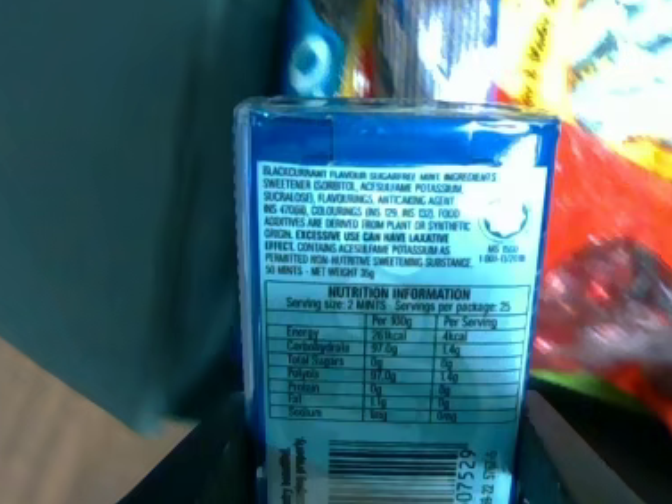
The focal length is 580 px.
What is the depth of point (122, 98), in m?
0.149
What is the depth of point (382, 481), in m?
0.077
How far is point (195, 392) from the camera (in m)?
0.174
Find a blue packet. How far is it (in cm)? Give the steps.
Position in the image: (394, 193)
Opposite edges: (243, 319), (533, 319)
Size in pixels = 533 - 243 = 290 px
Real size ≈ 3.6 cm
Depth = focal length · real size / size in pixels = 580 · 3.6 / 290 = 7.2 cm
